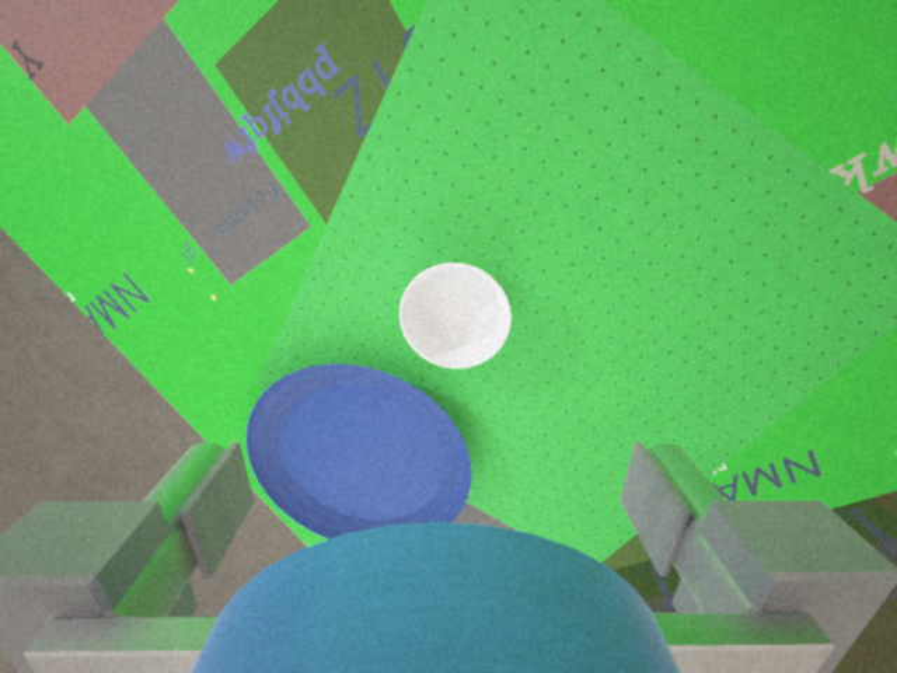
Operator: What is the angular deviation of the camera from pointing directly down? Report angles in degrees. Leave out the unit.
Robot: 24
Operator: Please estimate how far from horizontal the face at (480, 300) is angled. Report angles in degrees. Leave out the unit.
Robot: 0
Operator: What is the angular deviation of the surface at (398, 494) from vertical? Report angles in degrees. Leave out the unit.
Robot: 90
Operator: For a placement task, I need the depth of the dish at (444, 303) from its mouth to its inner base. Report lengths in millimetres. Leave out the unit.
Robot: 18
